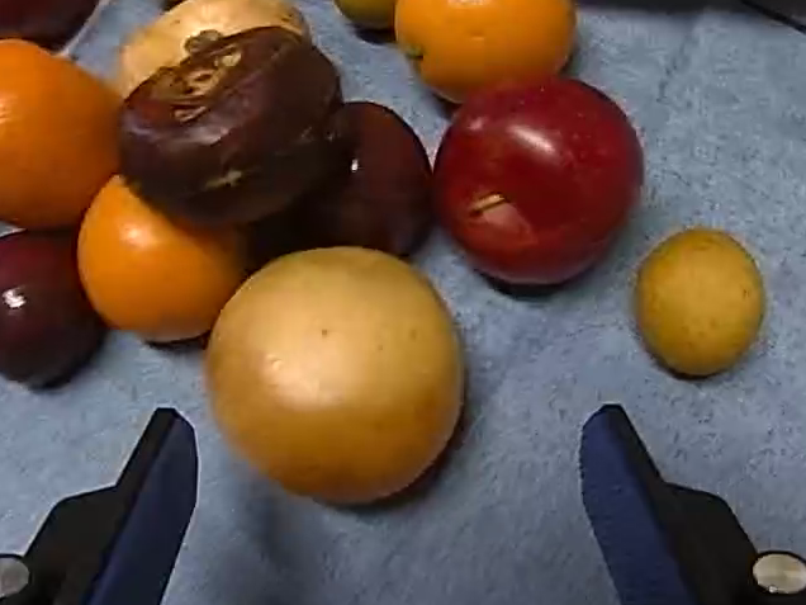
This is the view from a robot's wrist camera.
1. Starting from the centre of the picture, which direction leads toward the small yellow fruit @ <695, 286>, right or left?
right
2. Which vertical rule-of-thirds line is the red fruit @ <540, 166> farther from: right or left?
left
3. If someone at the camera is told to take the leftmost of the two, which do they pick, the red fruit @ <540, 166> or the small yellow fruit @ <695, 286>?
the red fruit
